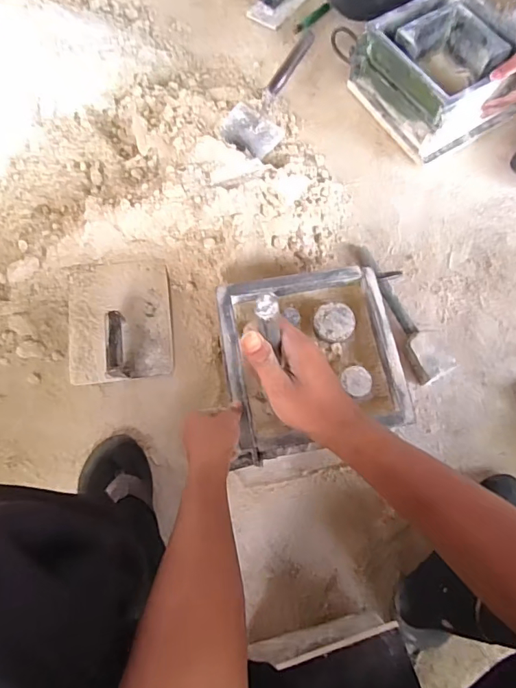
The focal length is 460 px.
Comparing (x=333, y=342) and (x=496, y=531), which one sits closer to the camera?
(x=496, y=531)

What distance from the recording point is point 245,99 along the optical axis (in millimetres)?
883

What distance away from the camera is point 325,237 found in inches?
32.18

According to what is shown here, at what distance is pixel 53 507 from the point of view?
0.330m

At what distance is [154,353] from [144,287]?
0.117 meters

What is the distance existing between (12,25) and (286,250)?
1.854ft

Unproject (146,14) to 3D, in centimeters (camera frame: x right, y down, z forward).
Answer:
(-24.5, -72.5, 101.4)

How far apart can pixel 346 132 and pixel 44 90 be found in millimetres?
547

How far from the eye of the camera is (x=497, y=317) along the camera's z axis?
2.558 feet

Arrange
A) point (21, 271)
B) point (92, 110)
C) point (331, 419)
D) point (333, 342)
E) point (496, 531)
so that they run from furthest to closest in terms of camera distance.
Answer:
1. point (92, 110)
2. point (21, 271)
3. point (333, 342)
4. point (331, 419)
5. point (496, 531)

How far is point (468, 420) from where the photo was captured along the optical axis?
2.406ft

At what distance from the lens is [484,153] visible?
85.7 centimetres

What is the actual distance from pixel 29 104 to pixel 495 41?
802 millimetres

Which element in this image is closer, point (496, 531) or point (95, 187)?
point (496, 531)

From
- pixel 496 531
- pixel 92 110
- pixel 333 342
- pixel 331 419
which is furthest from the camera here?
pixel 92 110

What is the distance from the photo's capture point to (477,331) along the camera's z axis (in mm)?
776

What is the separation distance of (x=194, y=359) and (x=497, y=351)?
50.6 centimetres

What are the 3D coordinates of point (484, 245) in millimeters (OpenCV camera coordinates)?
(407, -177, 817)

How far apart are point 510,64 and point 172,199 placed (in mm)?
597

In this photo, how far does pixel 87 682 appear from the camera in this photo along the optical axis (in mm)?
259

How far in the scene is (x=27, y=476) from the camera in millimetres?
712

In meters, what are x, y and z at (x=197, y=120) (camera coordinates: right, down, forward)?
(-0.111, -0.410, 0.845)

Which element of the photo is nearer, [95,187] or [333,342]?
[333,342]
